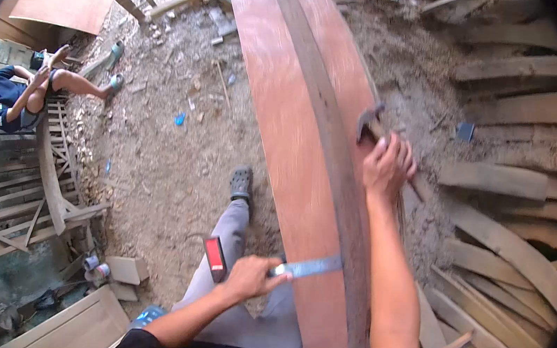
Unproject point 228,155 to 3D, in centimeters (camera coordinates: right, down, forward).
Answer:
(-27.7, -10.3, 117.7)

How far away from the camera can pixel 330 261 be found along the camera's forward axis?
437 millimetres

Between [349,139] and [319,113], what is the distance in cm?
8.3

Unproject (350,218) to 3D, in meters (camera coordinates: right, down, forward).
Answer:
(0.149, 0.090, 0.421)

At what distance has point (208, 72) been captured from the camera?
1147 millimetres

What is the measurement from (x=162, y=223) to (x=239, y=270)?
3.613 feet

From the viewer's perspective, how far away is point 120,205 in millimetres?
1286

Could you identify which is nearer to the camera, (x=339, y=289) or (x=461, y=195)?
(x=339, y=289)

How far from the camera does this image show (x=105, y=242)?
1.34m

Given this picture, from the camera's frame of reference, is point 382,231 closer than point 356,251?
Yes

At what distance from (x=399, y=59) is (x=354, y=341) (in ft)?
4.91

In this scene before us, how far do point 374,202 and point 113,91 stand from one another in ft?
6.09

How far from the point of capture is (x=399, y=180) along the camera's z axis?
39.8 centimetres

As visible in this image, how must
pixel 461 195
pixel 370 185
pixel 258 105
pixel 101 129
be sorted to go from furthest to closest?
pixel 101 129
pixel 461 195
pixel 258 105
pixel 370 185

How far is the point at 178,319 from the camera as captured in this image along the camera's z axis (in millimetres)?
295

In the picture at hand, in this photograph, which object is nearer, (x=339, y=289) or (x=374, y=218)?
(x=374, y=218)

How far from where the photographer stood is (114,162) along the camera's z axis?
4.254 feet

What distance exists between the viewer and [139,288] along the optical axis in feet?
4.27

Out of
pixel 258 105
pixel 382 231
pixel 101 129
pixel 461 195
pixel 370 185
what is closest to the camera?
pixel 382 231

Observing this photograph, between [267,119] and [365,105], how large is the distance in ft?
0.73

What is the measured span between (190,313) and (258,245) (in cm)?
86.7

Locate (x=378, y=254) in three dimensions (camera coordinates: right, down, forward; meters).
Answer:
(0.177, 0.140, 0.330)

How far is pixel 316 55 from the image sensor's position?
42.1 cm
